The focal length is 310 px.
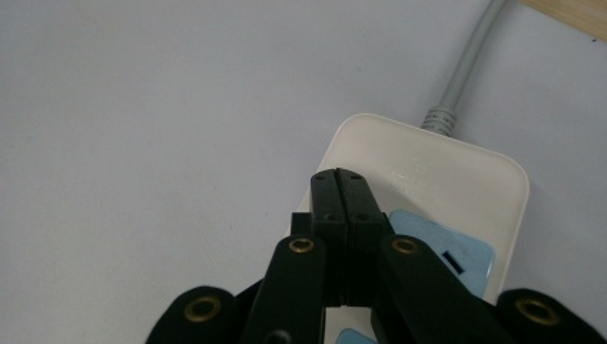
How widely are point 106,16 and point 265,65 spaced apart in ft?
0.47

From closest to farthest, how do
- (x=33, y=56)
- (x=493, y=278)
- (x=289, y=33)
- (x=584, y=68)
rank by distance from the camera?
(x=493, y=278) < (x=584, y=68) < (x=289, y=33) < (x=33, y=56)

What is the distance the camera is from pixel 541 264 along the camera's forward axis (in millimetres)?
119

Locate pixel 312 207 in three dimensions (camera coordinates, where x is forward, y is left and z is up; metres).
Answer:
(0.082, -0.003, -0.009)

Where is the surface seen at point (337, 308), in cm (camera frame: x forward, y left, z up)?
(8.3, -0.9, -3.7)

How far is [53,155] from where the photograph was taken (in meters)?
0.19

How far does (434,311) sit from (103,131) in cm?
20.3

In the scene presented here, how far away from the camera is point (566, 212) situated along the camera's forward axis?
12.3 cm

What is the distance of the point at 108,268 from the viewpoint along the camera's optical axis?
155 mm

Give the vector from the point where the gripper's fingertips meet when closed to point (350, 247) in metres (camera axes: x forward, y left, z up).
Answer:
(-0.037, -0.002, -0.012)

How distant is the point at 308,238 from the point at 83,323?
0.463ft

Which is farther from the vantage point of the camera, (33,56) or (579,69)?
(33,56)

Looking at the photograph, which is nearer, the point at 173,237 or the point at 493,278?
the point at 493,278

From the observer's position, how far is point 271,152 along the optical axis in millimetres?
158

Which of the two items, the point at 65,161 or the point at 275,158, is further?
the point at 65,161

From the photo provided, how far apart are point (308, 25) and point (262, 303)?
0.554 feet

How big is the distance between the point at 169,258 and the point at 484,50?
18.6cm

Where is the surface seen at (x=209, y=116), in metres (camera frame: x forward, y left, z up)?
(0.175, 0.052, 0.031)

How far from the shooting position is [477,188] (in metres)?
0.10

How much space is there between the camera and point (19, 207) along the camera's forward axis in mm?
181

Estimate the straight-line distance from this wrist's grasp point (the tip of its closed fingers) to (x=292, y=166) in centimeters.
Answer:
4.4

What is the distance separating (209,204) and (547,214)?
148mm

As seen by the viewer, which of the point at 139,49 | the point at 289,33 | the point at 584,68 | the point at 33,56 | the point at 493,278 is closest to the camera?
the point at 493,278

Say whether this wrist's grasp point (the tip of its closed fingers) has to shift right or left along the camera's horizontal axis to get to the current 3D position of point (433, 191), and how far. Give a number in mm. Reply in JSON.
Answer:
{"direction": "right", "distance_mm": 36}

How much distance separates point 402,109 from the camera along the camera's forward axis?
0.496ft

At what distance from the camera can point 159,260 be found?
15.0 cm

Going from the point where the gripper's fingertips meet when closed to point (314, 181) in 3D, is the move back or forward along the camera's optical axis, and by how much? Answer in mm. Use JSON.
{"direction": "back", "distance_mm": 20}
